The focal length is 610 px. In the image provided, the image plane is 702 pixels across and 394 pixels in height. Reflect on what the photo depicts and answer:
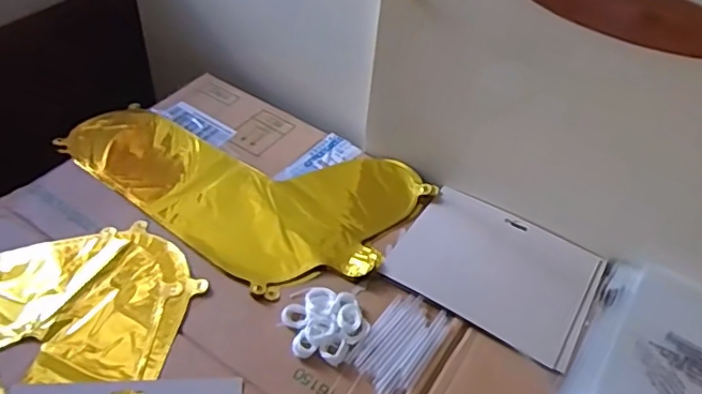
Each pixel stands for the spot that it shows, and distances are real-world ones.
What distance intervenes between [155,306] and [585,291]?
439 mm

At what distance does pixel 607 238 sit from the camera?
668mm

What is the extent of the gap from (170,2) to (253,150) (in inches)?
15.89

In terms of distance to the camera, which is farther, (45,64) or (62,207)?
(45,64)

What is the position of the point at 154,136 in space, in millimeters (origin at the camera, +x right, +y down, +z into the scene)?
(-245, -75, 764)

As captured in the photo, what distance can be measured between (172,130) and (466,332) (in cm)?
43.9

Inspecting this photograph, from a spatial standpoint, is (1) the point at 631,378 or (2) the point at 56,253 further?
(2) the point at 56,253

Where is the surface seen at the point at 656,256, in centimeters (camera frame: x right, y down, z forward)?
(32.2, 6.3, 64.5)

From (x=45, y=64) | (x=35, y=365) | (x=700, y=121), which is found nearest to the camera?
(x=35, y=365)

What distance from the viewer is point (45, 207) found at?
0.682 m

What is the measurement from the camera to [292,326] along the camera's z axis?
582mm

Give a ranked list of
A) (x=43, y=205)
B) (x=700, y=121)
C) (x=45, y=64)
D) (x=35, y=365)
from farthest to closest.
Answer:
1. (x=45, y=64)
2. (x=43, y=205)
3. (x=700, y=121)
4. (x=35, y=365)

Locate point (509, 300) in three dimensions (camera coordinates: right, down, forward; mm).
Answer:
(165, 107, 635)

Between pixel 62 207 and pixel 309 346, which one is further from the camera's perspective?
pixel 62 207

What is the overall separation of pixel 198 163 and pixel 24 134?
48.3 centimetres

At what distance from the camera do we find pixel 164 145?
0.754 m

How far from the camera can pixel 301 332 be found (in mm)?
577

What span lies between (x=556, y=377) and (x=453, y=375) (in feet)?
0.324

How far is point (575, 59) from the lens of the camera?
661 millimetres

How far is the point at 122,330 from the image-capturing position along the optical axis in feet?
1.872

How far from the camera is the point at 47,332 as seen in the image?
56.1 cm

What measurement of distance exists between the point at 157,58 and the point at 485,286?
699mm

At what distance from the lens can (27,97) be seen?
1017 mm
